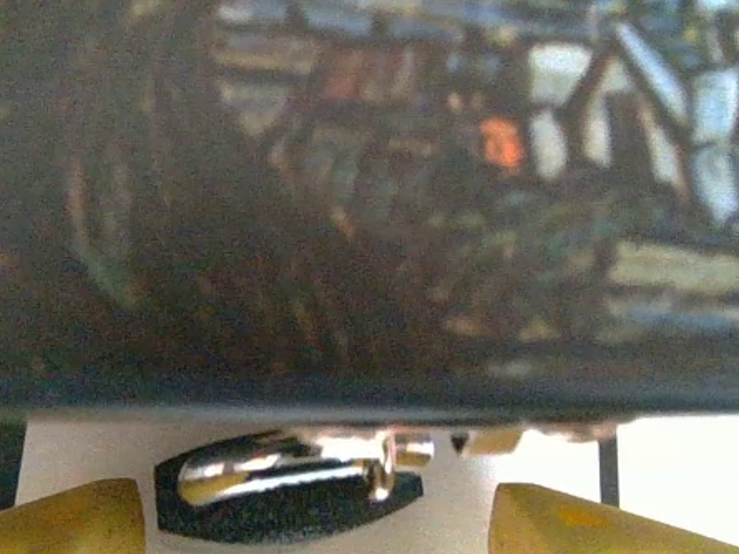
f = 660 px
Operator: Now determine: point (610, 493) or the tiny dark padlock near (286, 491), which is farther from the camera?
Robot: Point (610, 493).
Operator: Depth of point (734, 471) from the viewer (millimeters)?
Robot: 127 millimeters.
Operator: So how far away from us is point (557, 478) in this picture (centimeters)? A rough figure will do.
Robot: 12 centimeters.
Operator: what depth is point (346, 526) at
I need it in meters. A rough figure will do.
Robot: 0.09 meters.
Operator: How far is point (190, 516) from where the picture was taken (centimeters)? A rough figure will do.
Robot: 9 centimeters.
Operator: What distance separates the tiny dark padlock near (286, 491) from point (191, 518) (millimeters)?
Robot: 14 millimeters.
